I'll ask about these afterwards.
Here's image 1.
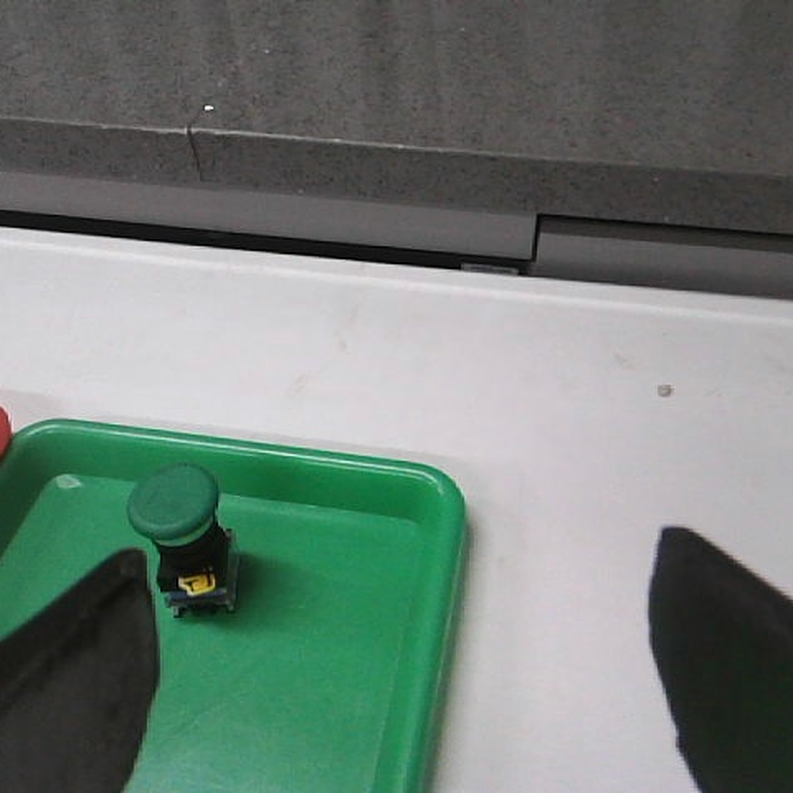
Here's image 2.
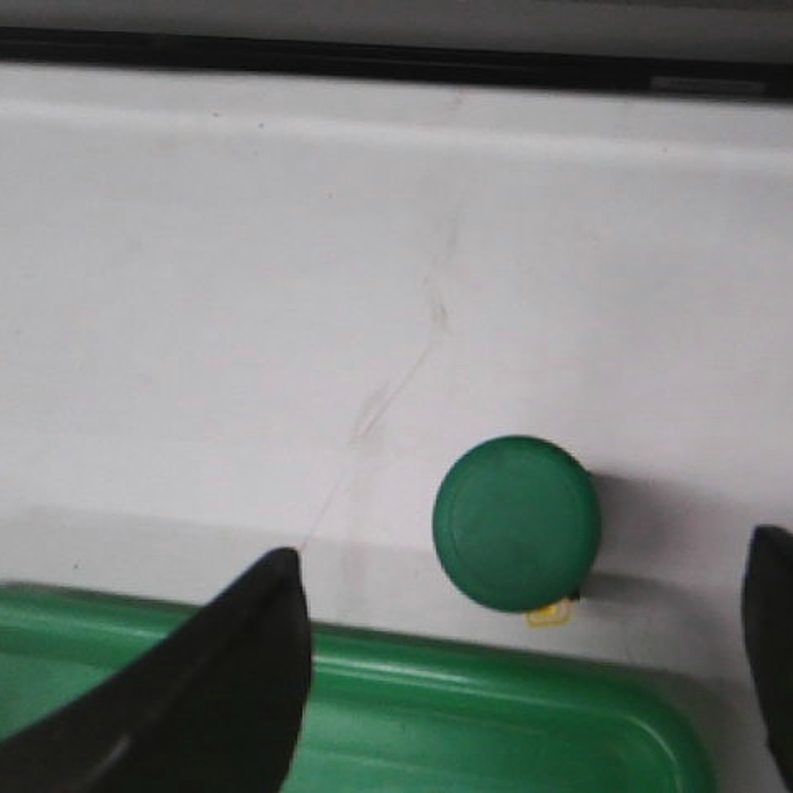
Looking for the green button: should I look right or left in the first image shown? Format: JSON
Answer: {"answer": "left"}
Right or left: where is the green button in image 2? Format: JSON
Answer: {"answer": "right"}
